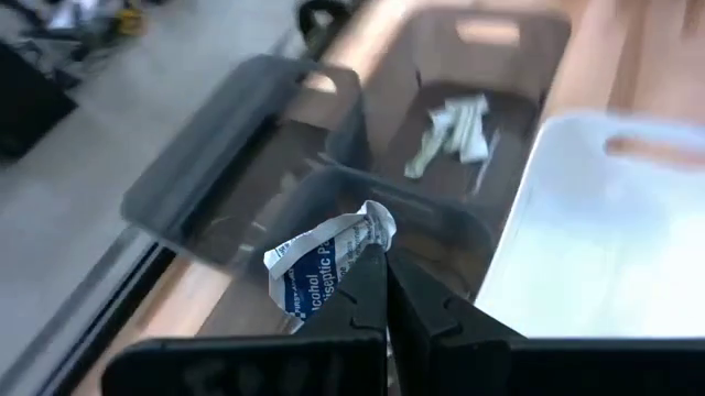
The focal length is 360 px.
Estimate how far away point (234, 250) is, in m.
0.332
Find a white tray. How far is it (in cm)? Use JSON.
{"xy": [596, 275], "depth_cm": 25.2}
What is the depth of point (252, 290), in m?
0.307
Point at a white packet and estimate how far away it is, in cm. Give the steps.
Location: (310, 262)
Endpoints: (272, 297), (381, 204)
Size in pixels = √((381 − 272)² + (297 − 204)²) = 143 px
Physical size ≈ 5.3 cm
Depth = focal length × physical size / size in pixels = 360 × 5.3 / 143 = 13.3 cm
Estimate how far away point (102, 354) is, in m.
0.306
